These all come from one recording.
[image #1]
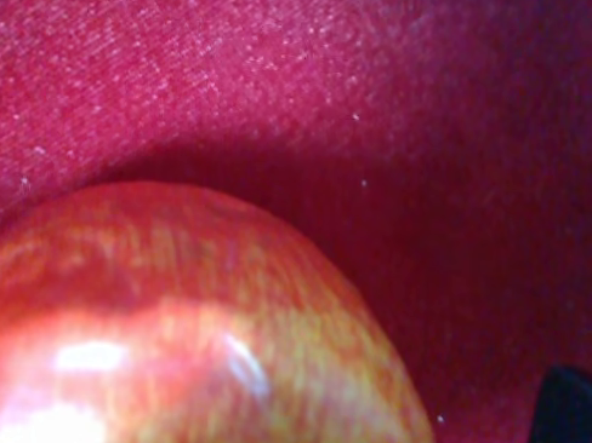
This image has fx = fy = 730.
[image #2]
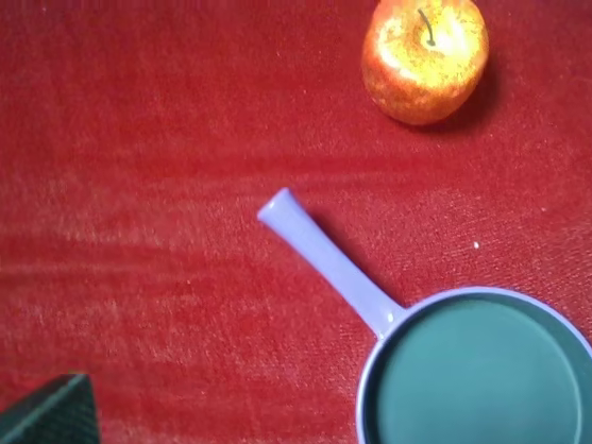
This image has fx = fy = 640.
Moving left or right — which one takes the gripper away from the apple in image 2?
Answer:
left
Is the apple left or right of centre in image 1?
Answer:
left
